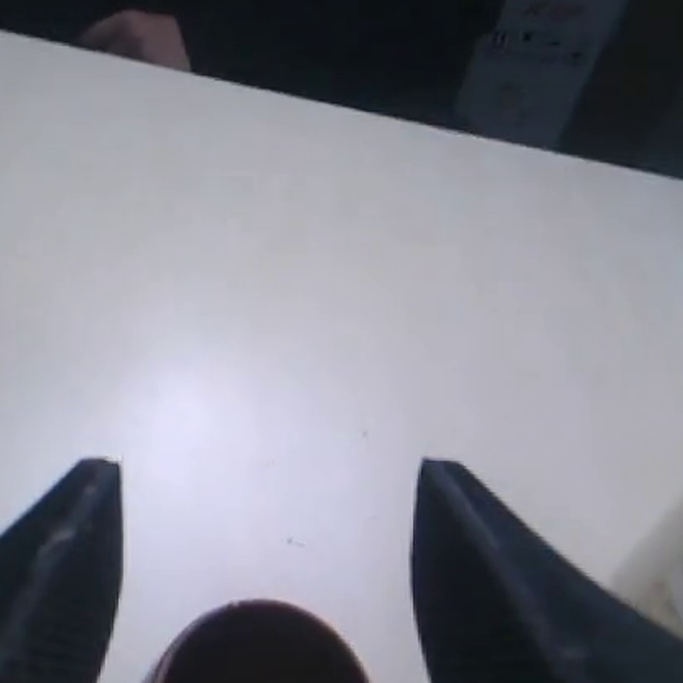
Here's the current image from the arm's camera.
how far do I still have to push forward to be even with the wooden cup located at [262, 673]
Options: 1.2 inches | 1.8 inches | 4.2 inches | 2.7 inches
4.2 inches

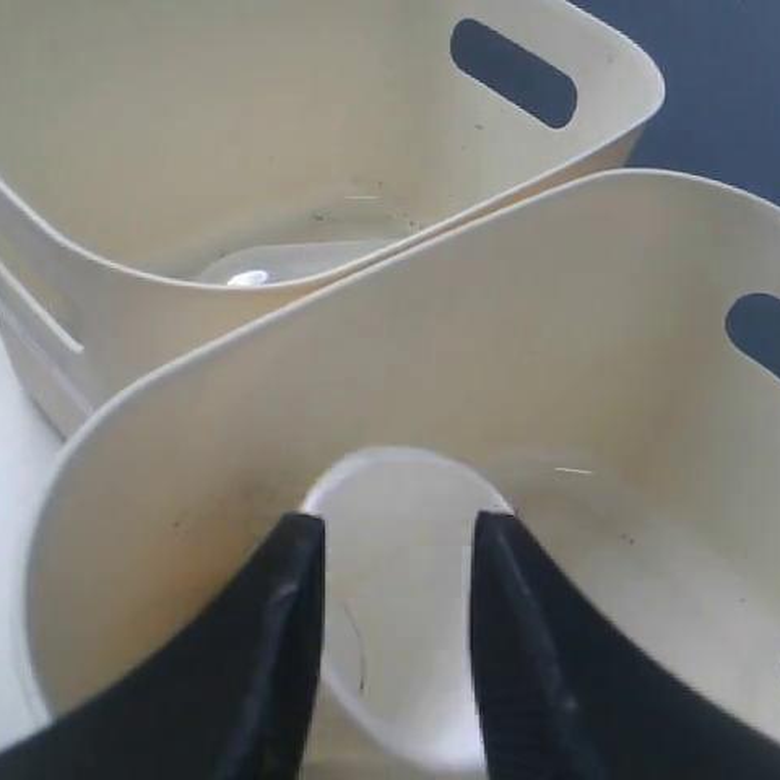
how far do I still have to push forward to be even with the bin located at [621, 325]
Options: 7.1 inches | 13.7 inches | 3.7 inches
7.1 inches

